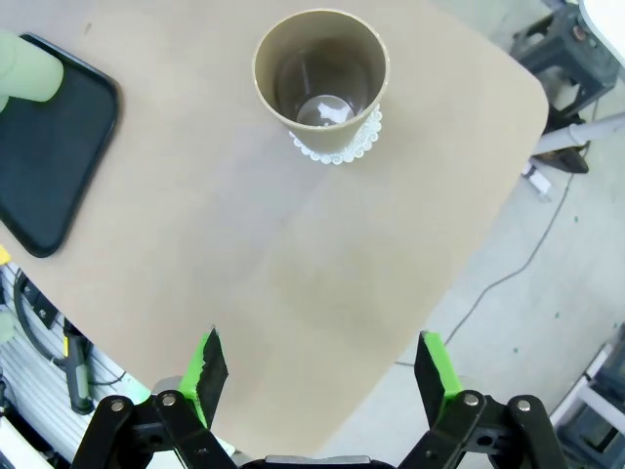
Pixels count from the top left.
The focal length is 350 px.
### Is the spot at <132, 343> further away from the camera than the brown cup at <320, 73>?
Yes.

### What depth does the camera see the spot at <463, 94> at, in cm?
Approx. 34.3 centimeters.

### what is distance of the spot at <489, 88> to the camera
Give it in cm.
Approx. 33.9 centimeters.

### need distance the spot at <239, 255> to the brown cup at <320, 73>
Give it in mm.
Approx. 204 millimeters.

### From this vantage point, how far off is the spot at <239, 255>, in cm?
Approx. 37.7 centimeters.

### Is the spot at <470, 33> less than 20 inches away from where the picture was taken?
Yes.

